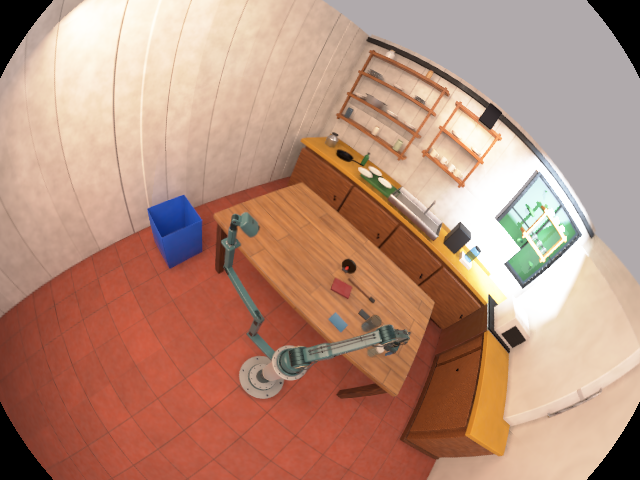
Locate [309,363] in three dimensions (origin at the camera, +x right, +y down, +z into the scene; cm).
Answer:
(-4.3, 50.7, 78.9)

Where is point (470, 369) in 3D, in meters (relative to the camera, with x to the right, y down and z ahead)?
(1.511, 1.300, 1.522)

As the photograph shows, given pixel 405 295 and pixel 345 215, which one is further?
pixel 345 215

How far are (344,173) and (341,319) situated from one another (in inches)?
73.15

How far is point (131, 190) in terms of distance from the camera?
146.5 centimetres

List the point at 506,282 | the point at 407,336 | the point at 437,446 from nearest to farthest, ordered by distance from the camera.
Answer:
the point at 407,336 → the point at 437,446 → the point at 506,282

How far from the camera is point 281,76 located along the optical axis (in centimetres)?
188.0

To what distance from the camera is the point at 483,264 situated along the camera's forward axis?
2.531 metres

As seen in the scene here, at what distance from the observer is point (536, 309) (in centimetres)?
160.9

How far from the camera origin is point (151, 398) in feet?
3.232

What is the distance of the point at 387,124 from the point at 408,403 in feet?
11.683

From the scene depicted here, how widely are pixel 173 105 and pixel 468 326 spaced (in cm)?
385.5

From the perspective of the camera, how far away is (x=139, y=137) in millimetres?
1212

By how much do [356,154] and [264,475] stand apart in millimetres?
3951

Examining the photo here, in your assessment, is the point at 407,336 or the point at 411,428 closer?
the point at 407,336

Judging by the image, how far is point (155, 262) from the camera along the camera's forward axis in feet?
5.682

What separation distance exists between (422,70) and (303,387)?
3.863 meters

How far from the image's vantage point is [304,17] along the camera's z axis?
4.433 ft

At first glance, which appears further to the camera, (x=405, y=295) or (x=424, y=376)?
(x=424, y=376)

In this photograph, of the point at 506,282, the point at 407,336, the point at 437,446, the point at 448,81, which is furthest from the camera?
the point at 506,282

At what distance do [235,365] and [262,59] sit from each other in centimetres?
281.8

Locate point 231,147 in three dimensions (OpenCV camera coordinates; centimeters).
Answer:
(-101.9, -106.5, 219.0)

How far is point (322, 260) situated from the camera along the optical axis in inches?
63.48
